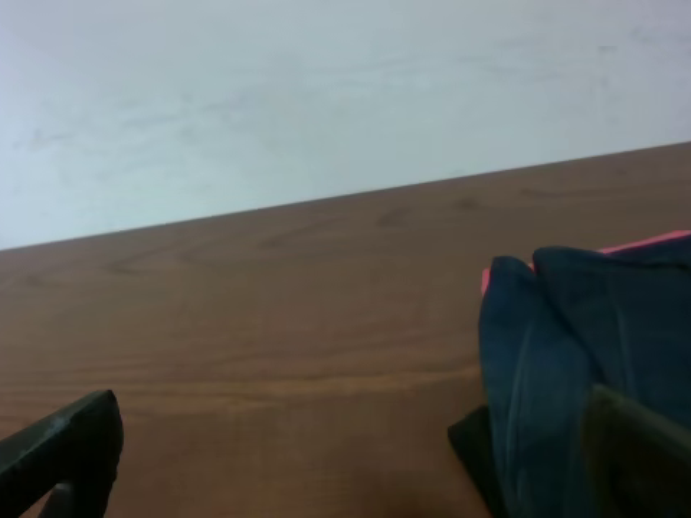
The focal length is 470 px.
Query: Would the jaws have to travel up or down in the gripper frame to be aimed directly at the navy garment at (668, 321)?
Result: Go down.
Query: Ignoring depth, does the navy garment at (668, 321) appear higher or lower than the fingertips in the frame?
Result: In the frame, the navy garment at (668, 321) appears higher than the fingertips.
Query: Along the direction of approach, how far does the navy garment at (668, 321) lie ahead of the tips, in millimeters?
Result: Roughly 177 millimeters ahead of the tips.
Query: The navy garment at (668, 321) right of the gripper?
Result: yep
